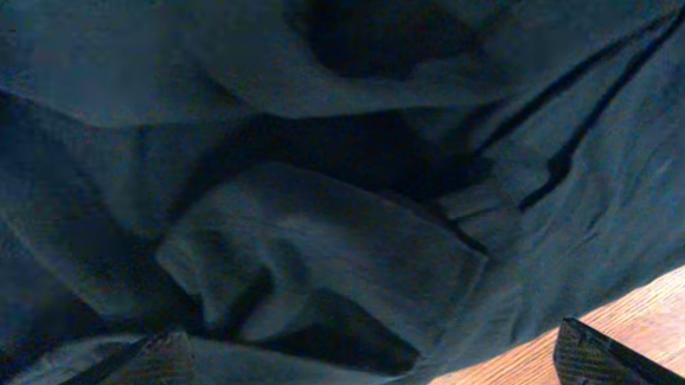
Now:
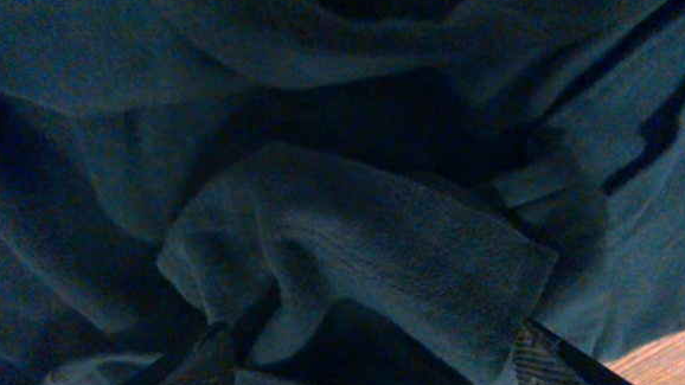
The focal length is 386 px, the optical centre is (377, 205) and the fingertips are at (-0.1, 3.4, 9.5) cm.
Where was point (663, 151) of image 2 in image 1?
[561, 181]
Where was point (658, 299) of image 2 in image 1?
[560, 293]
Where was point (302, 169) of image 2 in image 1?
[295, 180]
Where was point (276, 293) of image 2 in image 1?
[267, 281]
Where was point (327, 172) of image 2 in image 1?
[314, 183]
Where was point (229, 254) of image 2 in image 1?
[226, 249]
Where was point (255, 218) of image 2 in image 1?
[254, 220]
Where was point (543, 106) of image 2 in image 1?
[479, 141]
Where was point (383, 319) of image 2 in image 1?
[352, 303]
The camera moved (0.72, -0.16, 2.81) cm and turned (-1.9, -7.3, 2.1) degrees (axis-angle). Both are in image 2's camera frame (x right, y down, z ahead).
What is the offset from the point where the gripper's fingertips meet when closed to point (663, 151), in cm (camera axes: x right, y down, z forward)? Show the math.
Same point in image 1: (561, 181)
Lens distortion: small
With the camera's turn undone = (561, 181) rotated by (1.9, 7.3, -2.1) degrees = (625, 158)
Parallax in x = 625 - 663 = -38 px
Pixels from centre = 625 - 377 = 248 px
Depth = (focal length · move right - pixels from centre · move ahead) / parallax = (386 · 0.72 - 248 · 2.81) / (-38) = (277.92 - 696.88) / (-38) = -418.96 / (-38) = 11.0 cm
Right of the camera ≈ 8.3 cm
Down from the camera ≈ -1.6 cm
Offset = (right, down, depth) - fingertips = (8.3, -1.6, 11.0) - (-0.1, 3.4, 9.5) = (8.4, -5.0, 1.5) cm
Between the fingers? no
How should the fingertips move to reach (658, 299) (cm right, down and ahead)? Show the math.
Same point in image 1: (560, 293)
Lens distortion: small, but the shift is too small to rely on once the turn is undone
Depth ≈ 12.2 cm
Right of the camera = (x - centre x) · depth / focal length = (658 - 377) · 12.2 / 386 = 8.9 cm
Down from the camera = (y - centre y) · depth / focal length = (299 - 205) · 12.2 / 386 = 3.0 cm
Offset = (right, down, depth) - fingertips = (8.9, 3.0, 12.2) - (-0.1, 3.4, 9.5) = (9.0, -0.4, 2.7) cm
Between the fingers? no
